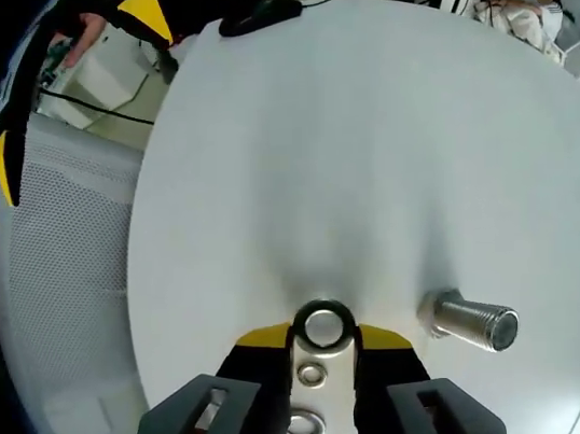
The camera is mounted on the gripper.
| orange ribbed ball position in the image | No orange ribbed ball in view |
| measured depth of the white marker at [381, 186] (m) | Not in the image |
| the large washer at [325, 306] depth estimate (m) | 0.120 |
